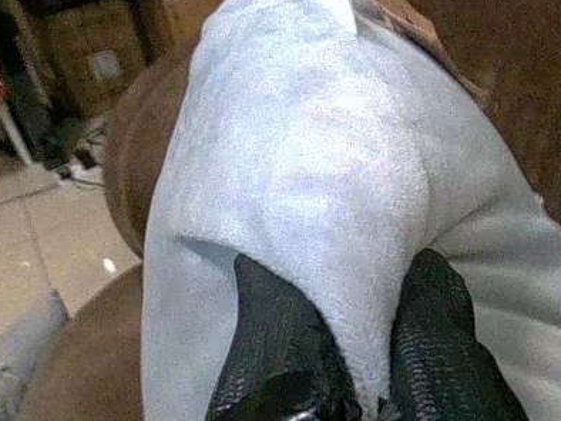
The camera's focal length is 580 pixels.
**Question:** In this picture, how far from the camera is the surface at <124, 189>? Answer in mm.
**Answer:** 740

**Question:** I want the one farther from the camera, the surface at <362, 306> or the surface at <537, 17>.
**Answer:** surface at <537, 17>

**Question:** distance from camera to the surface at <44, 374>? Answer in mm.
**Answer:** 696

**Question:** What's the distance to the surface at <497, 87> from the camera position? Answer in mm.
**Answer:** 548

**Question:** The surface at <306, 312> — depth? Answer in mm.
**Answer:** 66

